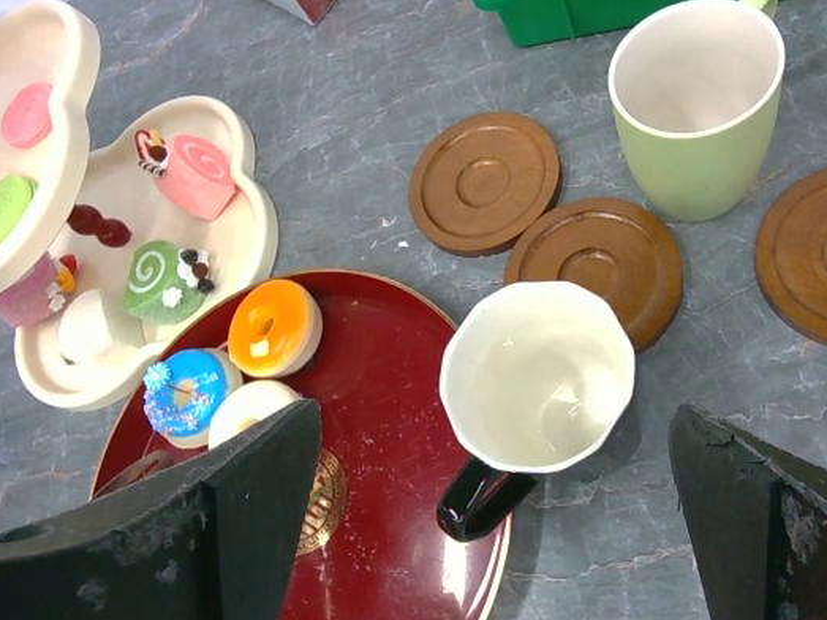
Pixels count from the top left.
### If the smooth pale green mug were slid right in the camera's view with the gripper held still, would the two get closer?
No.

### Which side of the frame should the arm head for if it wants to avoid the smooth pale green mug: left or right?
Left.

